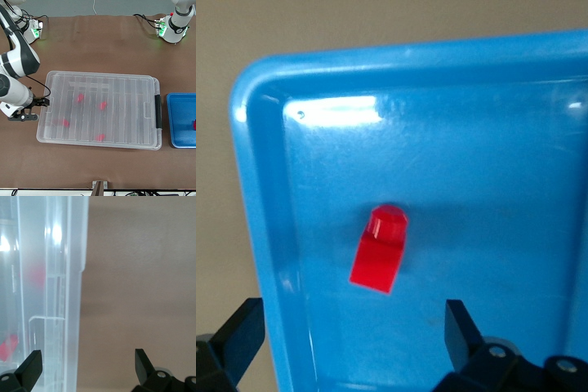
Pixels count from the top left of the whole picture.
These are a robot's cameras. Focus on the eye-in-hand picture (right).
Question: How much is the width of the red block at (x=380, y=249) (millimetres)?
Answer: 30 millimetres

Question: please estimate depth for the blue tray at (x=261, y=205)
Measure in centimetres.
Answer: 22.3 centimetres

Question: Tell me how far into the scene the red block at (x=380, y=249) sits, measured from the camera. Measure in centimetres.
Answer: 21.4 centimetres

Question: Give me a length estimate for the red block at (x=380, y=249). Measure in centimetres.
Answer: 6.1 centimetres

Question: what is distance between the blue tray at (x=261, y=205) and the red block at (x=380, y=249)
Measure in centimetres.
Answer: 8.9 centimetres

